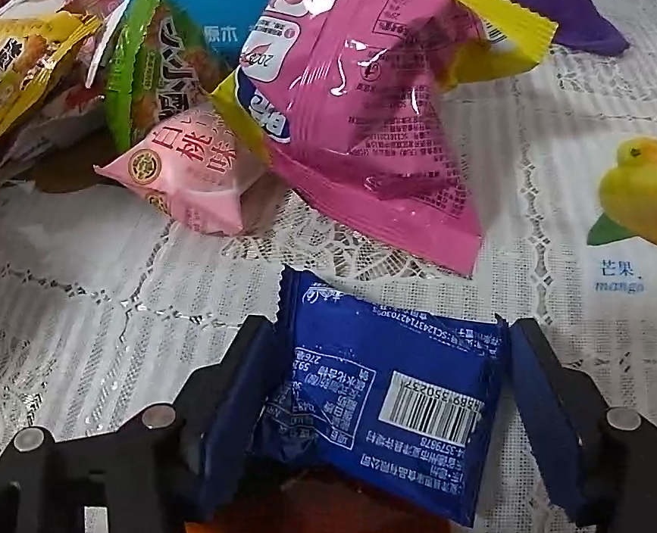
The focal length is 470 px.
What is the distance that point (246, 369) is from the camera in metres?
0.094

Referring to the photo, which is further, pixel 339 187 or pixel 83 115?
pixel 83 115

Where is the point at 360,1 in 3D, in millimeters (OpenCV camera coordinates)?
(7, -74, 116)

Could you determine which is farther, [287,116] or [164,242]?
[164,242]

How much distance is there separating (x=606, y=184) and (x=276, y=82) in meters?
0.124

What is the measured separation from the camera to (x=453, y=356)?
107mm

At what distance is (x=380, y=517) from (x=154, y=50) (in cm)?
16.6

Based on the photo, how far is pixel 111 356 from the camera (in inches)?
5.20

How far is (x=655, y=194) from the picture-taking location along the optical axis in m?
0.144

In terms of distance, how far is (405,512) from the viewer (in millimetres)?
101

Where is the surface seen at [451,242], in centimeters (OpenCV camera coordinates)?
(3.7, -0.7, 13.6)

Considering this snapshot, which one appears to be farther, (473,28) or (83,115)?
(83,115)

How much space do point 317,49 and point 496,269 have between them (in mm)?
83

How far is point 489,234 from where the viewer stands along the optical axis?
14.3 cm

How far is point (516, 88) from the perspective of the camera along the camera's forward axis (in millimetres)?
192

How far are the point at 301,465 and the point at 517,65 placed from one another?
13.4 cm

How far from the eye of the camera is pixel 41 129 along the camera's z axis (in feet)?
0.550

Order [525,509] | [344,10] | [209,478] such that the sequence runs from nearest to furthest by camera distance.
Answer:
[209,478], [525,509], [344,10]

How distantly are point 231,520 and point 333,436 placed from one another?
36 millimetres

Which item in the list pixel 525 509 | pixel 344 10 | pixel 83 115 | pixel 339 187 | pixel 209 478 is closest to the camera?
pixel 209 478

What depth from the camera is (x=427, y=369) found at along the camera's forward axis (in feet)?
0.348

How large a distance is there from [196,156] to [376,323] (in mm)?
81

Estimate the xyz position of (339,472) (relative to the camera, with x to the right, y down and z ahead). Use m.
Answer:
(0.001, 0.051, 0.108)
